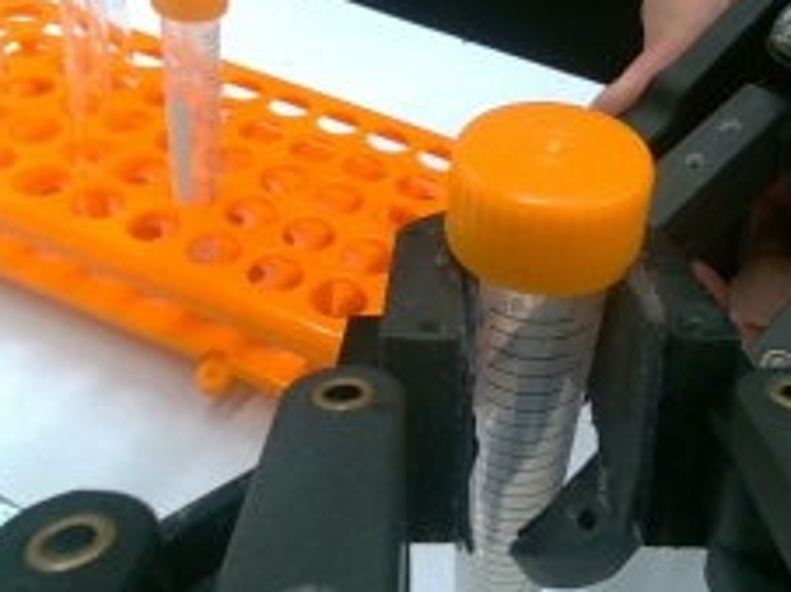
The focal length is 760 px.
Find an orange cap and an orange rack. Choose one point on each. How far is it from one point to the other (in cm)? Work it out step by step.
Orange cap: at (554, 166), depth ≈ 8.6 cm
Orange rack: at (239, 274), depth ≈ 23.9 cm
Gap in the image plane ≈ 7.9 cm
Depth gap = 23.9 - 8.6 = 15.3 cm
Distance = √(gap in the image plane² + depth gap²) = √(7.9² + 15.3²) = 17.2 cm
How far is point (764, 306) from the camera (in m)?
0.170
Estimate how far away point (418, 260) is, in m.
0.094
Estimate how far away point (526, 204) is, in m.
0.082
